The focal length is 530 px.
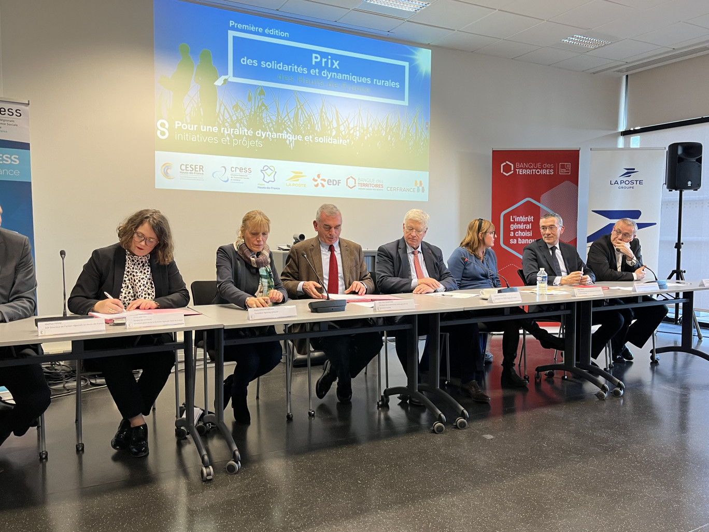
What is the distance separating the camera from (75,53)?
4047 mm

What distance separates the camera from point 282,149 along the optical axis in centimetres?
486

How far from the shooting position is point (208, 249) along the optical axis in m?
4.65

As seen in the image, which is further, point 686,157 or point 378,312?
point 686,157

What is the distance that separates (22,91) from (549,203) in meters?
5.15

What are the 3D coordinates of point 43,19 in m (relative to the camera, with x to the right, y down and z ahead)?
(-2.32, -1.84, 3.93)

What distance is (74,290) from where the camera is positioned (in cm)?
246

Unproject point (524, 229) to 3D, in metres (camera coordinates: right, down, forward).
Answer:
(1.92, -0.41, 5.96)

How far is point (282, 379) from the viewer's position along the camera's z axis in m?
3.91

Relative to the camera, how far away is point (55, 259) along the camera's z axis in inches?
160

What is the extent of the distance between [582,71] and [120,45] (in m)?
5.30

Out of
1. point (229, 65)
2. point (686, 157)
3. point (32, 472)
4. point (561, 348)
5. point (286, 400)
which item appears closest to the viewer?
point (32, 472)

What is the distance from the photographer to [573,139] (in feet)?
21.6

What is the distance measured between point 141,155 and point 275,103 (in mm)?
1264

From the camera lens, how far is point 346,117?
5.14 m

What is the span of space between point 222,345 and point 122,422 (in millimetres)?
694

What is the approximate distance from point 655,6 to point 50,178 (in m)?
5.25

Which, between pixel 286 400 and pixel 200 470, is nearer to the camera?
pixel 200 470

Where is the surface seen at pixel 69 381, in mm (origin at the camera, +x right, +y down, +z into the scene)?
(-2000, 810, 3697)

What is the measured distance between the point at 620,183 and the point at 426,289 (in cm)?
392

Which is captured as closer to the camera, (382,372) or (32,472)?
(32,472)

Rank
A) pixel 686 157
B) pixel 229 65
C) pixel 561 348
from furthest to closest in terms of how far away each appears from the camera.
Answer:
pixel 686 157, pixel 229 65, pixel 561 348

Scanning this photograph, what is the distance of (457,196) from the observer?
5.97 meters
